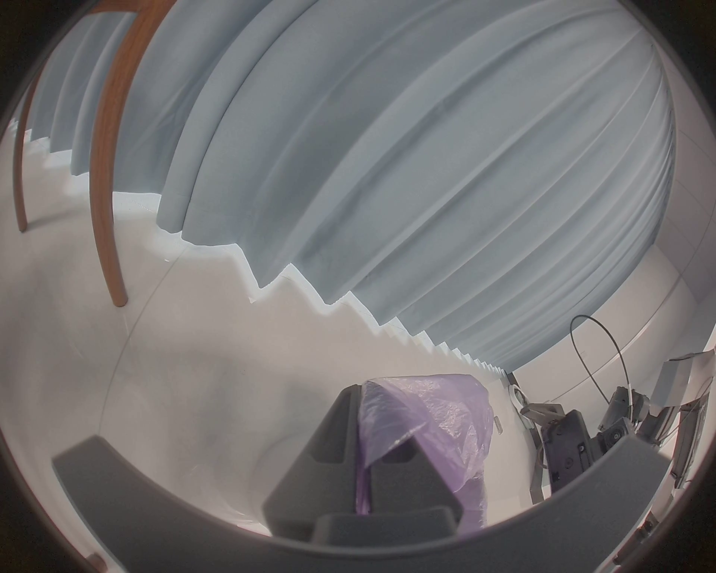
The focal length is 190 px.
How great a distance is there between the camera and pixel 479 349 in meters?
1.084

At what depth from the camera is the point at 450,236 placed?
1.521ft

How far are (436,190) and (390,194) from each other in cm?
9.2

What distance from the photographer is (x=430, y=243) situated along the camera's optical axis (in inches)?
19.19

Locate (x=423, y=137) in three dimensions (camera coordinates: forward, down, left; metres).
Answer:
(0.308, -0.293, -0.129)

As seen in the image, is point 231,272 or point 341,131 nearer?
point 341,131

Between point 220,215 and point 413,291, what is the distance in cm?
50.6

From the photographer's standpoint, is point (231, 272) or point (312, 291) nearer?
point (231, 272)

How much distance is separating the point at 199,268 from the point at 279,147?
288 mm

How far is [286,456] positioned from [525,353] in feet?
6.749

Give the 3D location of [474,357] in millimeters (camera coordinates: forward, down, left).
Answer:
(1179, 494, -816)

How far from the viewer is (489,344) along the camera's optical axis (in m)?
1.041

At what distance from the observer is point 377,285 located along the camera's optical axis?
580mm

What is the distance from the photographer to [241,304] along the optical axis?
0.364 m

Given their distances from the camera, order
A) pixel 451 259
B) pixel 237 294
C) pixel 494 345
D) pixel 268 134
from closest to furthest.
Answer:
pixel 268 134
pixel 237 294
pixel 451 259
pixel 494 345

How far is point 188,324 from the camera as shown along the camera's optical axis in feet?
0.860

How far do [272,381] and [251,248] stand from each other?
0.280 m

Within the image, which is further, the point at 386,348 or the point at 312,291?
the point at 386,348

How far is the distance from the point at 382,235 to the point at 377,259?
60mm

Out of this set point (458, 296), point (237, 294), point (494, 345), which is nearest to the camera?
point (237, 294)

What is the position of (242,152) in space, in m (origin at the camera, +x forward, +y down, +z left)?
(0.240, -0.212, 0.180)

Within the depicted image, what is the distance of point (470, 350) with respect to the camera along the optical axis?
1.072 meters

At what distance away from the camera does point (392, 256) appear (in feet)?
1.764
